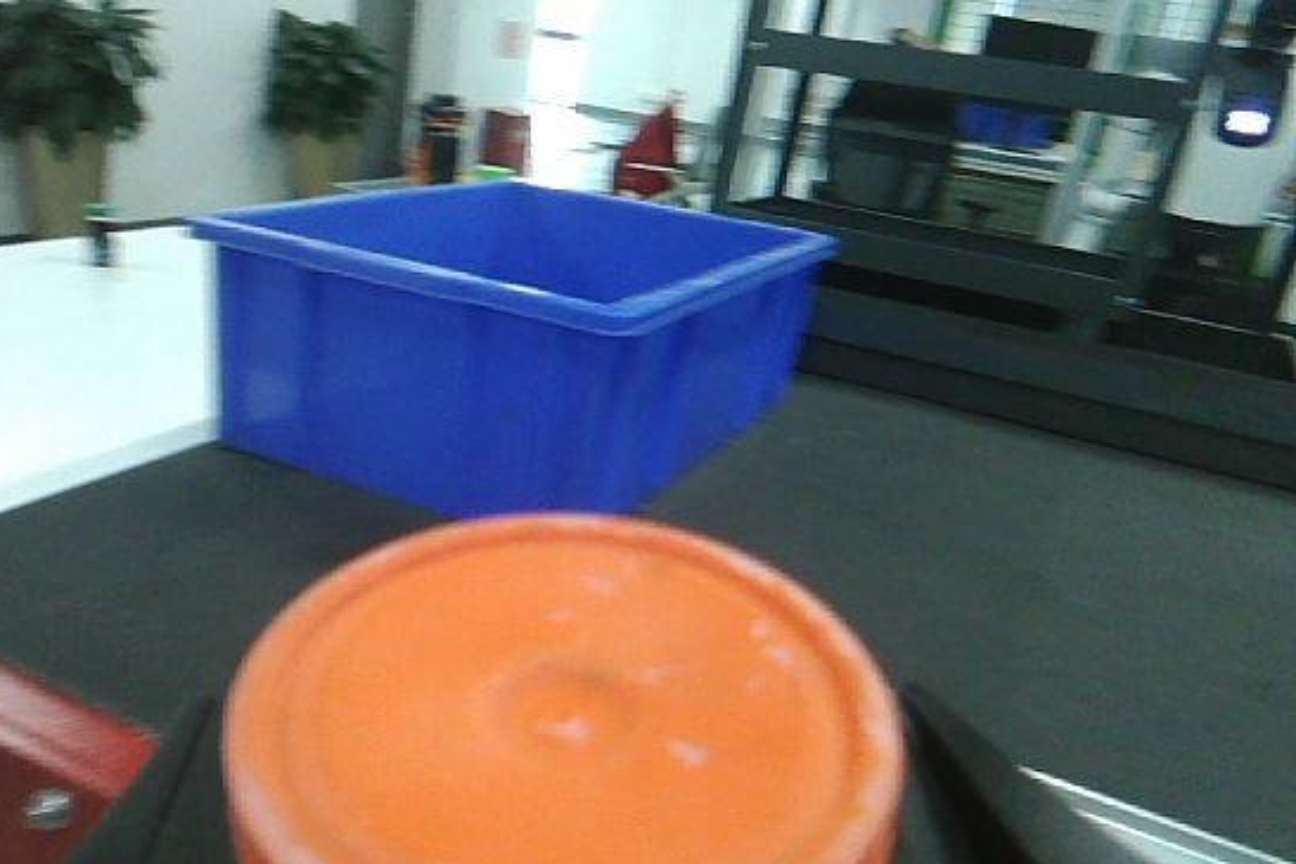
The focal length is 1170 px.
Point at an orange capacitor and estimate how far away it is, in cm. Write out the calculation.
Pixel: (567, 765)
Opposite edges: (228, 784), (899, 784)
Span in the image = 899 - 228 = 671 px
Actual span: about 4.4 cm
Depth = focal length * actual span / span in the image = 1170 * 4.4 / 671 = 7.7 cm
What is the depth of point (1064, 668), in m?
0.72
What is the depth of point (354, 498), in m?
0.84
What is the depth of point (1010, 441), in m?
1.13
